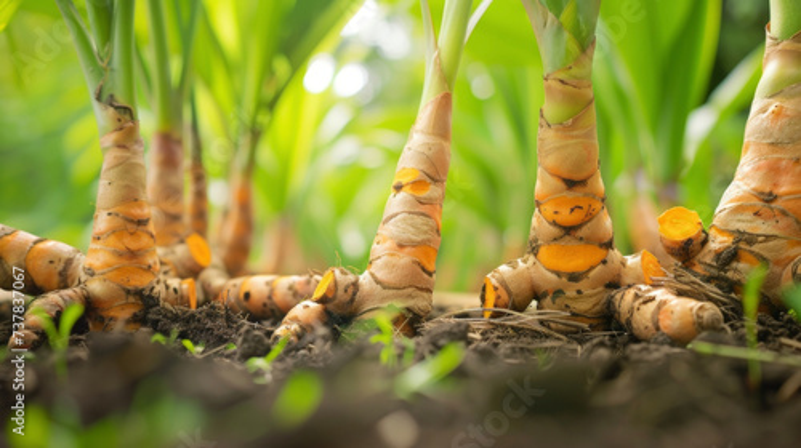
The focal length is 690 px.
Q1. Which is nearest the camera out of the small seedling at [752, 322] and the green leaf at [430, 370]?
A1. green leaf

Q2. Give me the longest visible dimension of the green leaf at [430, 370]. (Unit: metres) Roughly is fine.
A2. 0.03

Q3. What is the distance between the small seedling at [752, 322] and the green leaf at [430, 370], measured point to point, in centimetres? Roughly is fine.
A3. 16

